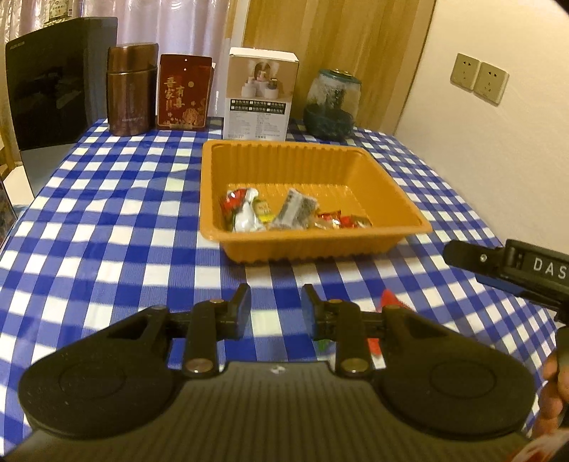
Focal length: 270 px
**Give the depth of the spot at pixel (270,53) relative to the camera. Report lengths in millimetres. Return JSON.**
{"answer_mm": 453}

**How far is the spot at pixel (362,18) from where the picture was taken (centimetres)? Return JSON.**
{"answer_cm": 50.2}

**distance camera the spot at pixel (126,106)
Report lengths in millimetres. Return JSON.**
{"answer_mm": 439}

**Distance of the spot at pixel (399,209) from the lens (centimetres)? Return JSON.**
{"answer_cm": 34.7}

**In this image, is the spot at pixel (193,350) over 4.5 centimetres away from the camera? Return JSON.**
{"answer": true}

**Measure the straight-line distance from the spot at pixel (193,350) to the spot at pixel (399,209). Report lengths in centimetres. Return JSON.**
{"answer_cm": 34.7}

